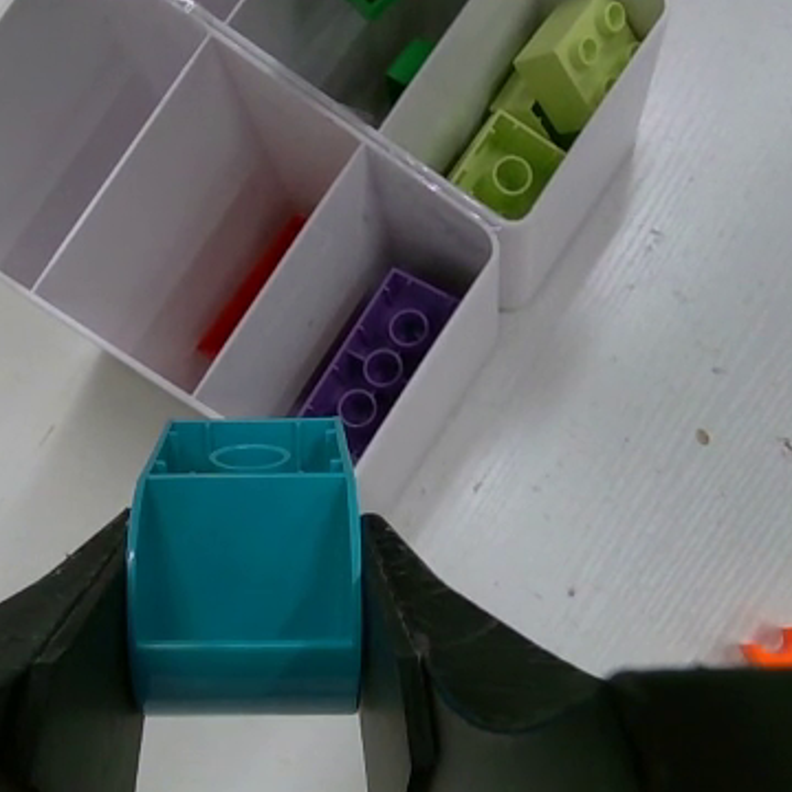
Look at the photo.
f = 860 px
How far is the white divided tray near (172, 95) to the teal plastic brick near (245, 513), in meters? Estimated: 0.170 m.
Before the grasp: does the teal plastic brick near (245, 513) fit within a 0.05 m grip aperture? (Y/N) Y
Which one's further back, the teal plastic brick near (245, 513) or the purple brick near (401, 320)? The more distant is the purple brick.
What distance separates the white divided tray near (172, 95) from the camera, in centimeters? 25.0 cm.
